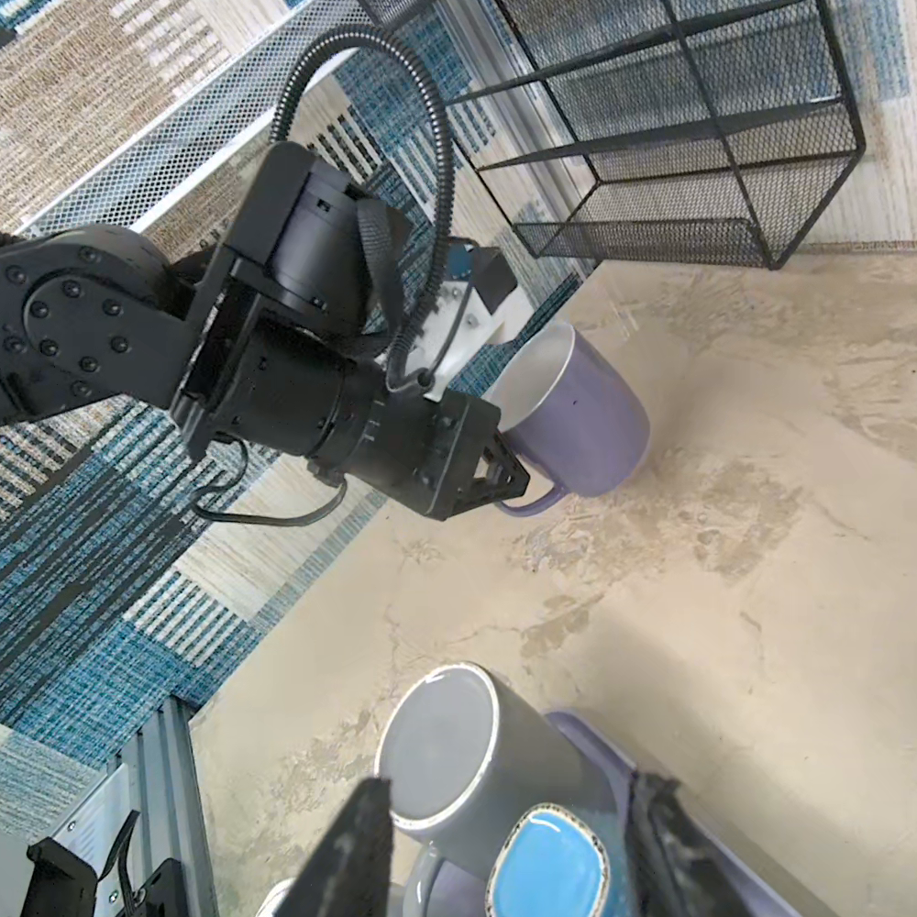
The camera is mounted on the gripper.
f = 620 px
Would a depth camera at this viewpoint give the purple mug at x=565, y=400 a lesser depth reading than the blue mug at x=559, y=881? no
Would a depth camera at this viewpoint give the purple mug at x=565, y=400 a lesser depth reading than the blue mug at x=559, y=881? no
